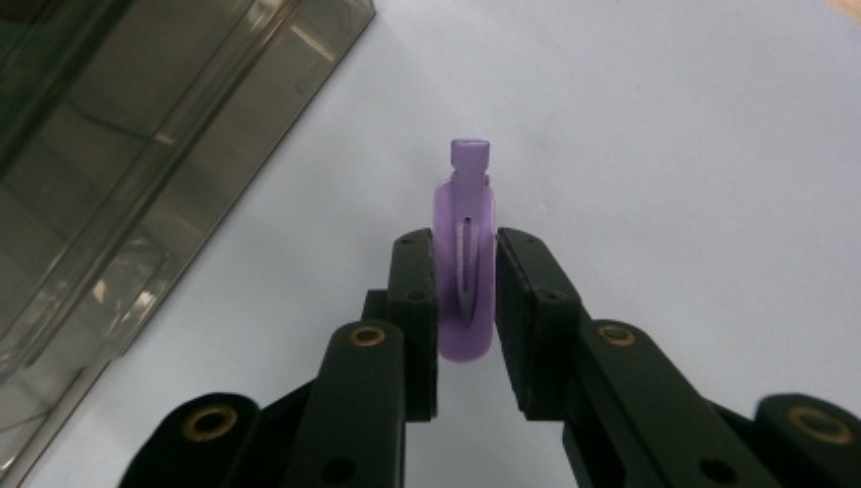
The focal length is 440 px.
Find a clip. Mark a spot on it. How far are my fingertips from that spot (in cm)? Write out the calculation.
Where the fingertips would meet: at (464, 277), depth ≈ 11.2 cm
Clip: at (464, 245), depth ≈ 9.8 cm
Forward = object depth - fingertip depth = 9.8 - 11.2 = -1.4 cm
Right of the fingertips ≈ -0.1 cm
Down from the fingertips ≈ -0.8 cm
Straight-line distance = √(forward² + right² + down²) = √((-1.4)² + (-0.1)² + (-0.8)²) = 1.6 cm
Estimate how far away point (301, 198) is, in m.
0.137
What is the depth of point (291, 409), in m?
0.067
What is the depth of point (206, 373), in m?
0.139
